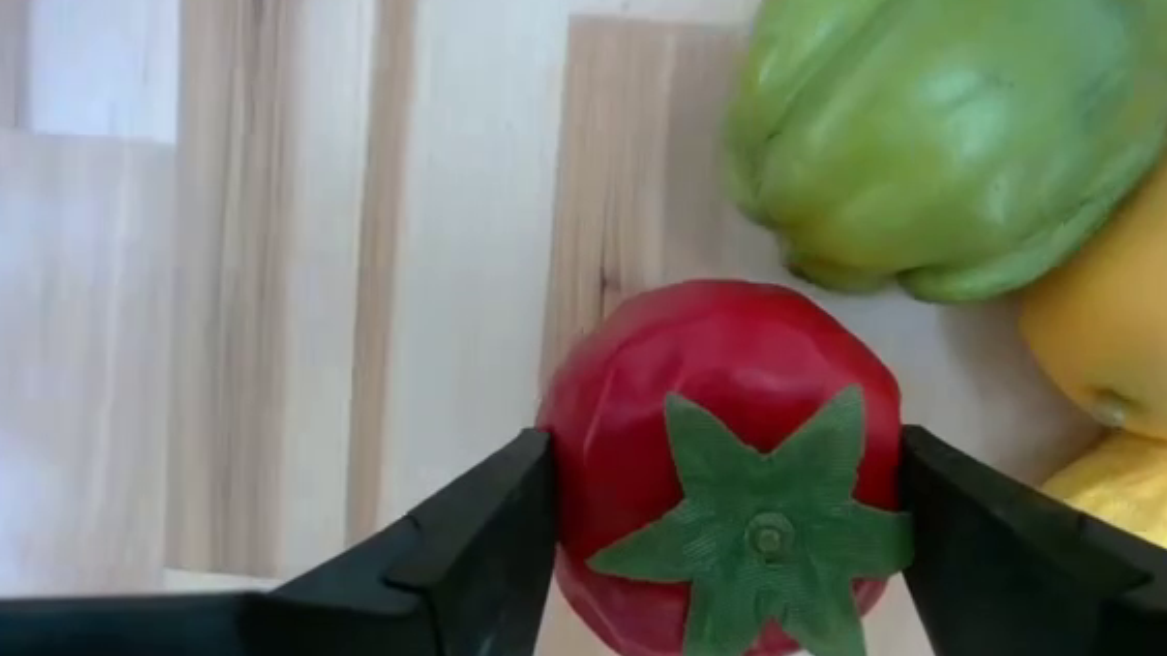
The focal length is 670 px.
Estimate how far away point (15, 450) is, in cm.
16.0
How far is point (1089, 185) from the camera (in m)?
0.104
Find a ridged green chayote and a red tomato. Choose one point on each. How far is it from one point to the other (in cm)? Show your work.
Ridged green chayote: pixel (954, 102), depth: about 9.4 cm
Red tomato: pixel (735, 344), depth: about 9.7 cm
Offset across the image: about 4.6 cm
Depth offset = 9.7 - 9.4 = 0.3 cm
Total distance = sqrt(offset across the image^2 + depth offset^2) = sqrt(4.6^2 + 0.3^2) = 4.6 cm
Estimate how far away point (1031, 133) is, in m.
0.095
